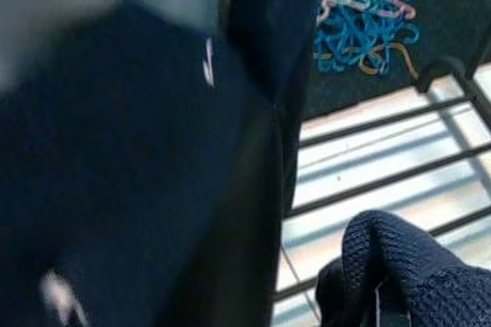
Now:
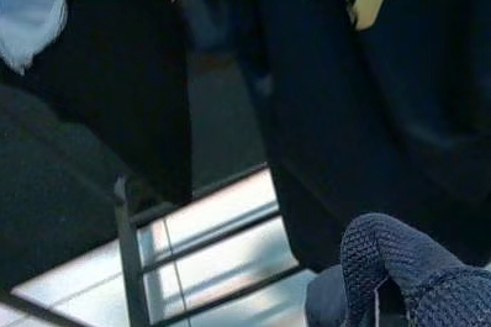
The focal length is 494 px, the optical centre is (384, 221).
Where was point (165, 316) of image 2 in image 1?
out of view
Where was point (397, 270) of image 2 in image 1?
on the gripper
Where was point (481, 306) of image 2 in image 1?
on the gripper
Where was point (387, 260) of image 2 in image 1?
on the gripper
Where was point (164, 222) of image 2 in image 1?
out of view
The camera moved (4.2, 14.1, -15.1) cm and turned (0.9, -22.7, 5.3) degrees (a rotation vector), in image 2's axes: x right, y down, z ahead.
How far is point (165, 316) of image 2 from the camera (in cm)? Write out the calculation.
Same point in image 1: out of view, so can't triangulate
Depth ≈ 98.6 cm
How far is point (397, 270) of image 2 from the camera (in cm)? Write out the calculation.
Same point in image 1: it moves with the camera, so can't triangulate
Depth ≈ 9.3 cm
